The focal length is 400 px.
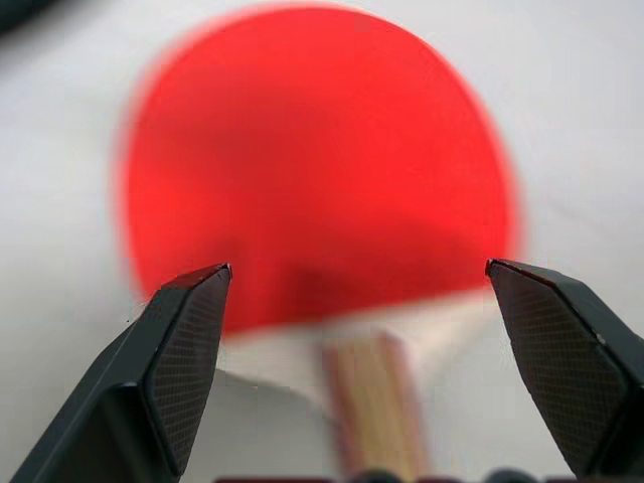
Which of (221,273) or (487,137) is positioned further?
(487,137)

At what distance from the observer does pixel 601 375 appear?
6.2 centimetres

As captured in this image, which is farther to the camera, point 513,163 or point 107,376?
point 513,163

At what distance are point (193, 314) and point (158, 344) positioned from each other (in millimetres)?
12

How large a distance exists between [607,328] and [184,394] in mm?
73

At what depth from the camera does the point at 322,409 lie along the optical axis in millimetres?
131

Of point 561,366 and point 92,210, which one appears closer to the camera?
point 561,366

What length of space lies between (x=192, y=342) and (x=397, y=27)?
0.173m

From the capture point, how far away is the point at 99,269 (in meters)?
0.140

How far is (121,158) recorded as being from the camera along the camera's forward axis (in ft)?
0.499

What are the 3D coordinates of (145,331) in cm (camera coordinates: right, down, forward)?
(-2.9, 1.5, 6.7)

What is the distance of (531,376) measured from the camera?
83 mm

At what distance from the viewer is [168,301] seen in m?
0.073

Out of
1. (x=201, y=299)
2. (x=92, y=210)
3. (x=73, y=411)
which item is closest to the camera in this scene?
(x=73, y=411)

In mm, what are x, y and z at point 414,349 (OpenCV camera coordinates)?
(34, 38, 138)

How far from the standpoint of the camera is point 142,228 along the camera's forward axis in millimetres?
142

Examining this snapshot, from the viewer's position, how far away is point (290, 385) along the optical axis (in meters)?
0.128

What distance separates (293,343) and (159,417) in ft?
0.245

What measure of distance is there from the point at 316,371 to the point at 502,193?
10.5 centimetres

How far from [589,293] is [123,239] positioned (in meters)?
0.141

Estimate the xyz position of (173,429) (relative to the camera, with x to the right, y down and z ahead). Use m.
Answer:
(-0.024, 0.031, 0.066)

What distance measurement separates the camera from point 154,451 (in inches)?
2.49

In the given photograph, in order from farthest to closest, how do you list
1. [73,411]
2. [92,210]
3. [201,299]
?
[92,210]
[201,299]
[73,411]
